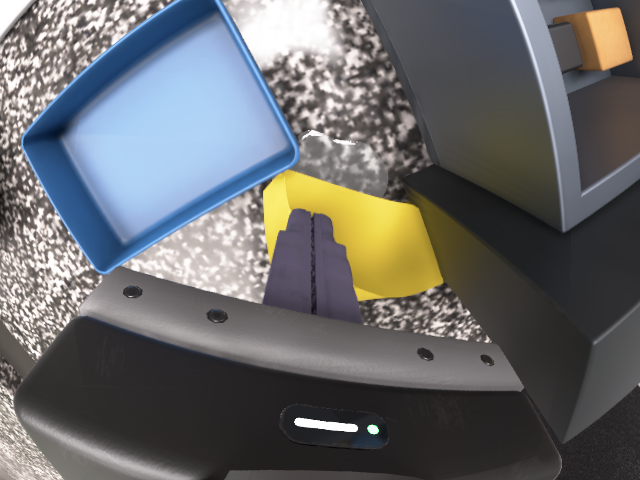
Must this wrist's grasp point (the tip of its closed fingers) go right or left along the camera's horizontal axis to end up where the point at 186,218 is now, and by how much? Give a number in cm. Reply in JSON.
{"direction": "left", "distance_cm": 8.2}

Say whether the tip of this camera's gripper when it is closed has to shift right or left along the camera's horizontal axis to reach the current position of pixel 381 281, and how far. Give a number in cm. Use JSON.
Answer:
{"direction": "right", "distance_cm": 5.1}

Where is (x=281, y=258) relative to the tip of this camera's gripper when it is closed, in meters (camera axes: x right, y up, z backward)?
(-0.007, -0.013, 0.065)

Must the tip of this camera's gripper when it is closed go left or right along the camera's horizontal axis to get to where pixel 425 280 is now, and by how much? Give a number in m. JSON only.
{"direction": "right", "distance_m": 0.095}

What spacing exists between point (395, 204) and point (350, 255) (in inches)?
2.22

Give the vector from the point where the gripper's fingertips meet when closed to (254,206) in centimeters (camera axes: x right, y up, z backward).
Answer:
(-4.4, 2.1, -6.3)

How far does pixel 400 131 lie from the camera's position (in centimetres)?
23.4

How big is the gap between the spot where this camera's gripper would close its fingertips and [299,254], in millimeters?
60

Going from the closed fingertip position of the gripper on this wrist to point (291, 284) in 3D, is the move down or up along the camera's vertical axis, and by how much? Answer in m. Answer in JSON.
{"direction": "down", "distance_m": 0.020}

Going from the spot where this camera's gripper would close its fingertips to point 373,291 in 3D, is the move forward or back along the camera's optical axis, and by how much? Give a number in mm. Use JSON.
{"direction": "forward", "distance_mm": 28}

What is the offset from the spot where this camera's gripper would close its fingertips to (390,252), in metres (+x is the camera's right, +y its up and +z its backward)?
(0.060, -0.015, -0.050)

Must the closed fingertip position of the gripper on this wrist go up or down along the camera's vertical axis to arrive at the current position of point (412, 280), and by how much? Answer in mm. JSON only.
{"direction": "down", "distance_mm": 38}

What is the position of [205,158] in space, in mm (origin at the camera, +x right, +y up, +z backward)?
(-87, 62, -226)

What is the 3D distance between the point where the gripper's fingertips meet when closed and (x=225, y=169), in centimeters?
9.2

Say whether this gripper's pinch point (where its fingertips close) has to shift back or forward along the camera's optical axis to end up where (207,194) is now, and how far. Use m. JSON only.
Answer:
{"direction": "forward", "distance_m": 0.051}

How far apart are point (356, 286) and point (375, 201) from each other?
69 mm

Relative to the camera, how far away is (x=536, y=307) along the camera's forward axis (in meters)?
0.103

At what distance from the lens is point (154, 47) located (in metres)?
0.183

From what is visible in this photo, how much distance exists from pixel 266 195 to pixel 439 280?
16.1 centimetres

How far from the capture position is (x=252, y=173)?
0.226m
